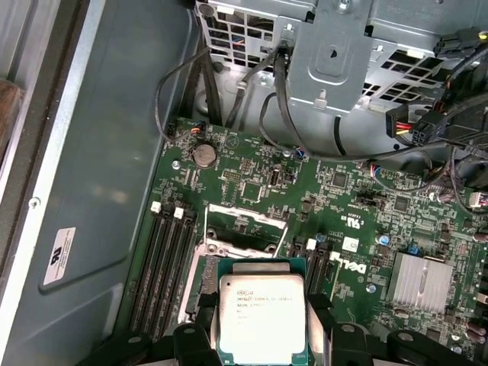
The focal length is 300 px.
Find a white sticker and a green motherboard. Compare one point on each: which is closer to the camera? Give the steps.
White sticker: at (58, 259), depth ≈ 16.3 cm
Green motherboard: at (360, 225), depth ≈ 26.7 cm
Comparison: 16.3 < 26.7
Answer: white sticker
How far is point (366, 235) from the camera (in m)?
0.27
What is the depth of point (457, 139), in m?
0.22
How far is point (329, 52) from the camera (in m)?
0.19
